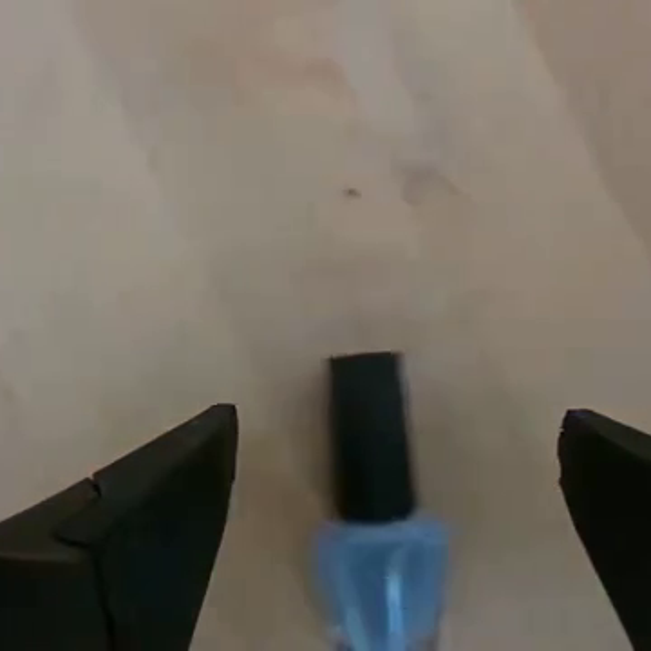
What move do the gripper fingers need, in their own frame, to reach the blue bottle at pixel (377,525)? Answer: left by 0 cm, then down by 2 cm, then back by 0 cm
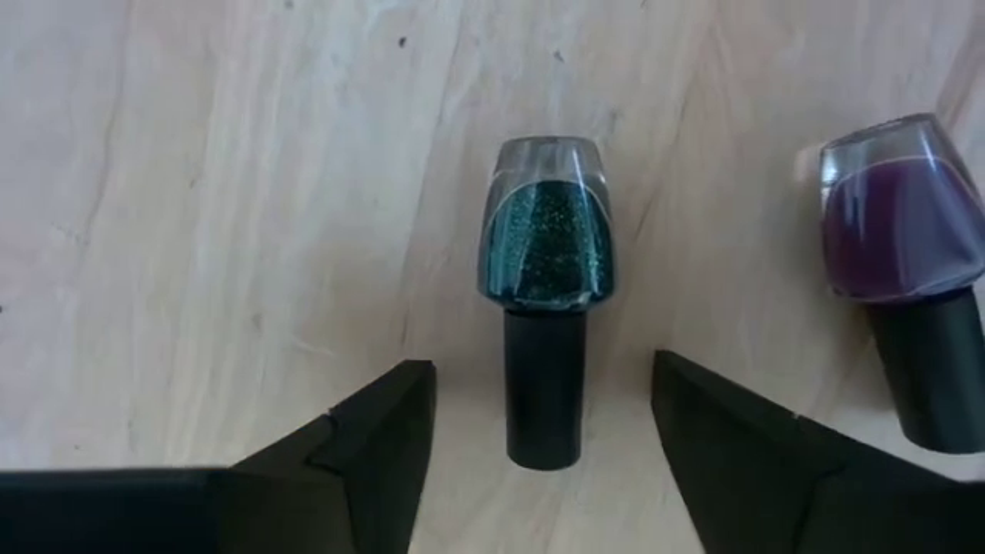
What move do the gripper fingers need, in their own frame, to reach the purple bottle at pixel (901,231)? Answer: right by 6 cm, then up by 3 cm, then back by 1 cm
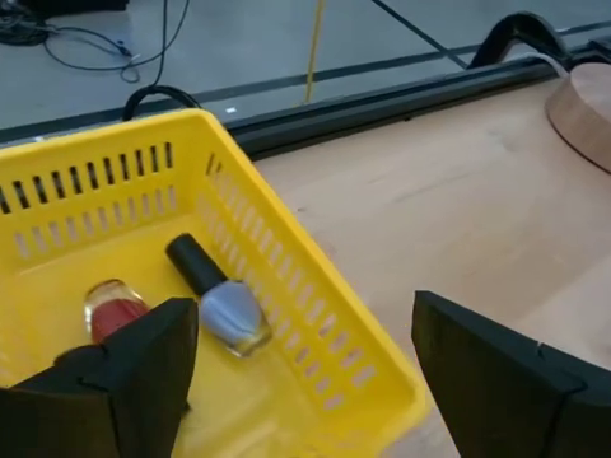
What move do the gripper fingers need, in their own frame, to reach the red bottle at pixel (113,312)? Answer: left by 7 cm, then down by 3 cm, then forward by 5 cm
